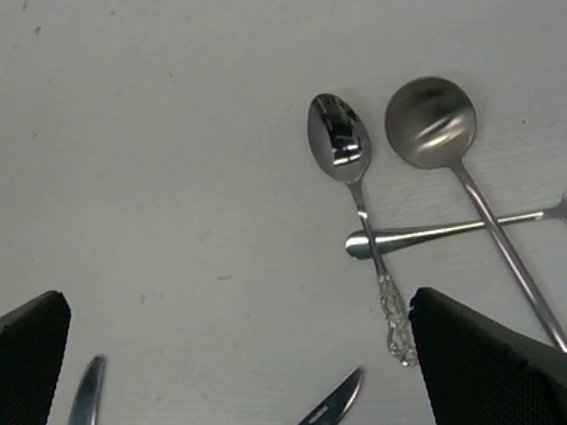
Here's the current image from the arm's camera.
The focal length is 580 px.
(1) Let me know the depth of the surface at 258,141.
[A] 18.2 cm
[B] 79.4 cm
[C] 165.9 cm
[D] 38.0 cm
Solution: [D]
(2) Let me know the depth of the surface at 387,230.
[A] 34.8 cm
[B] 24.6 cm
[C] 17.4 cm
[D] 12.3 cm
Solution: [A]
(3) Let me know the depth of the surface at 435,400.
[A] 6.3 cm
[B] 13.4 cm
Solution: [B]
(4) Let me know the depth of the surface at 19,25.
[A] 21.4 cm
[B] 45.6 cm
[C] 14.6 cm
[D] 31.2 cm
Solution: [B]
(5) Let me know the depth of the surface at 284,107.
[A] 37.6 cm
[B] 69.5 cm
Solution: [A]
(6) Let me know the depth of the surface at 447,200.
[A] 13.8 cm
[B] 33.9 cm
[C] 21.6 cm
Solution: [B]
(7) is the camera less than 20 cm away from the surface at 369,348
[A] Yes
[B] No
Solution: [B]
